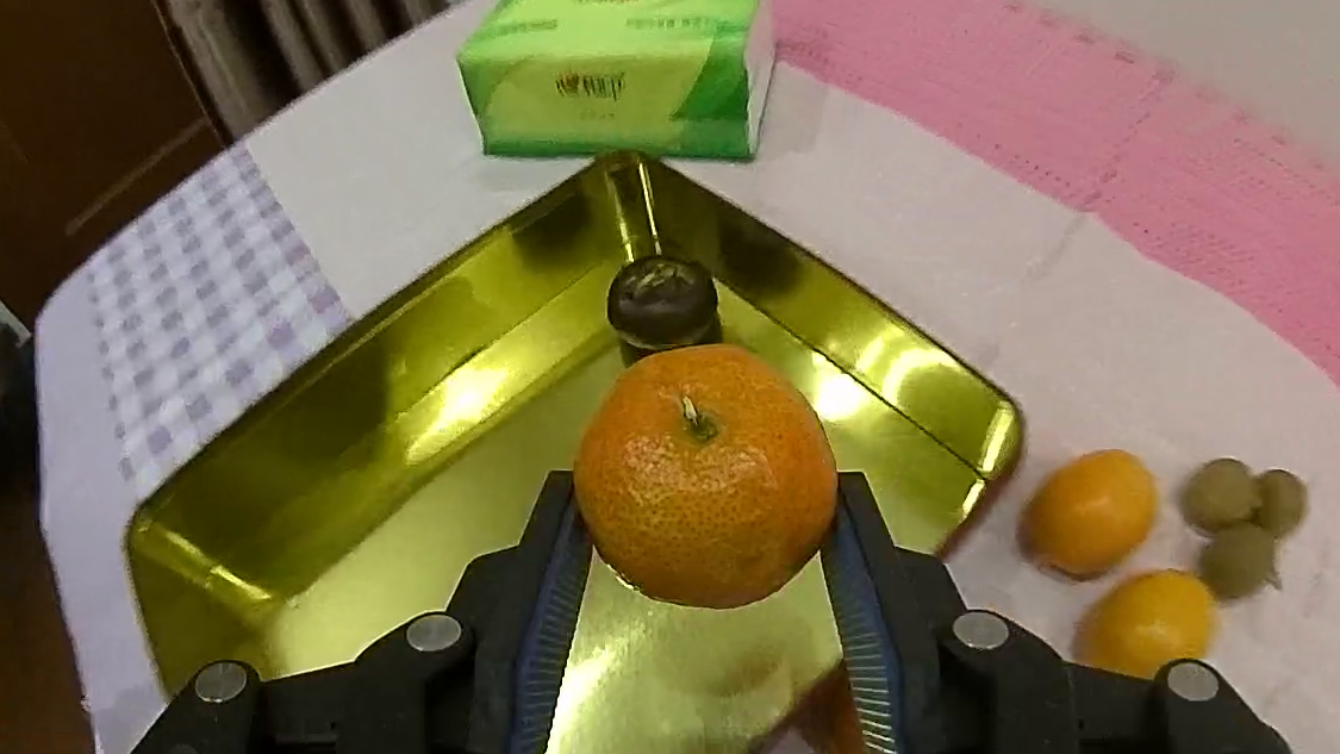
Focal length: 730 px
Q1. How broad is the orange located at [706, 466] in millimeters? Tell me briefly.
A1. Maybe 38 mm.

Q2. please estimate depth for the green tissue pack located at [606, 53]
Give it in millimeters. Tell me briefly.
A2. Estimated at 289 mm.

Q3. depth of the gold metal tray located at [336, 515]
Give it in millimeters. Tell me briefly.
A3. Approximately 231 mm.

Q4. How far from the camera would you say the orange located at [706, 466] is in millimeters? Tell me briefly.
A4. 97 mm.

